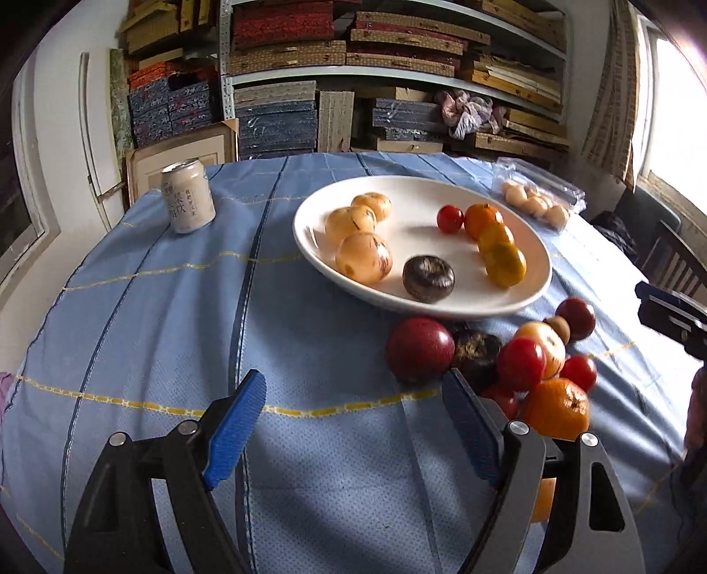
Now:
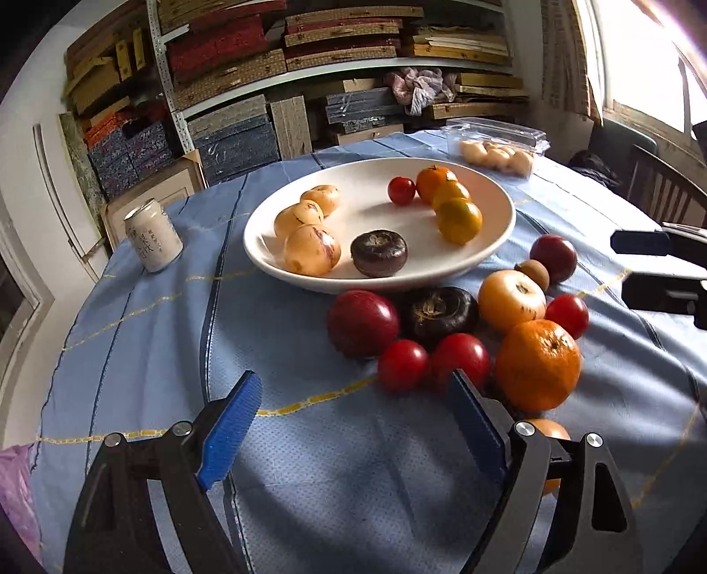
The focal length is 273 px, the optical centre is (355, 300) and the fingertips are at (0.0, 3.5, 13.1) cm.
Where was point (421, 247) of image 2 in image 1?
[465, 280]
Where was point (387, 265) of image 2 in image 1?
[437, 292]
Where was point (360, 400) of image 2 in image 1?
[395, 414]
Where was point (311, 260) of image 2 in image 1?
[365, 269]
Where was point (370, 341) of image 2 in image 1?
[422, 368]
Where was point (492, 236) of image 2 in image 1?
[533, 288]
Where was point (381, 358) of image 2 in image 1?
[426, 384]
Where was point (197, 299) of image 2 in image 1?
[230, 276]
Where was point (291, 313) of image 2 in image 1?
[331, 315]
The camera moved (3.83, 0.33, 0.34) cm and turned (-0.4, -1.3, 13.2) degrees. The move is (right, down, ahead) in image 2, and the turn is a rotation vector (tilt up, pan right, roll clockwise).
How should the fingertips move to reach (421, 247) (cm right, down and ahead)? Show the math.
In image 1: (465, 280)
Lens distortion: too large to triangulate
Depth ≈ 21.9 cm
Right of the camera ≈ 5.5 cm
Down from the camera ≈ -4.5 cm
From the fingertips = (right, down, depth) - fingertips = (5.5, -4.5, 21.9) - (0.0, 3.5, 13.1) = (5.5, -8.0, 8.8) cm
If I closed now, would that point be between the fingertips? no
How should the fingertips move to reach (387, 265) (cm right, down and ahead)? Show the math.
In image 1: (437, 292)
Lens distortion: small
Without the rotation = (437, 292) rotated by (0.4, 1.3, -13.2) degrees = (440, 271)
Parallax in x = 440 - 387 = 53 px
Pixels from centre = 440 - 355 = 85 px
Depth = (focal length × move right - pixels from centre × move ahead) / parallax = (273 × 3.83 - 85 × 0.34) / 53 = (1045.59 - 28.9) / 53 = 1016.69 / 53 = 19.2 cm
Right of the camera = (x - centre x) × depth / focal length = (387 - 355) × 19.2 / 273 = 2.3 cm
Down from the camera = (y - centre y) × depth / focal length = (265 - 300) × 19.2 / 273 = -2.5 cm
From the fingertips = (right, down, depth) - fingertips = (2.3, -2.5, 19.2) - (0.0, 3.5, 13.1) = (2.3, -6.0, 6.1) cm
If I closed now, would that point be between the fingertips? no
